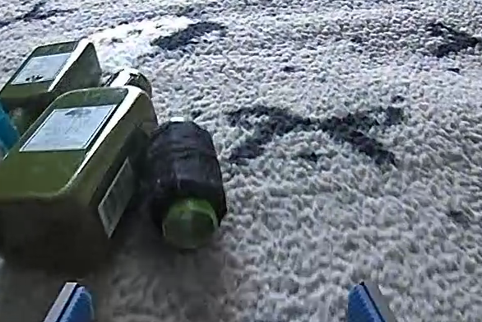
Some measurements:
To get to the dark round bottle at (186, 175), must the dark green bottle at (73, 175) move right or left in the picture?
Answer:
right
Is the dark round bottle at (186, 175) less than 63 millimeters wide from edge to edge? (Y/N)
Answer:
Y
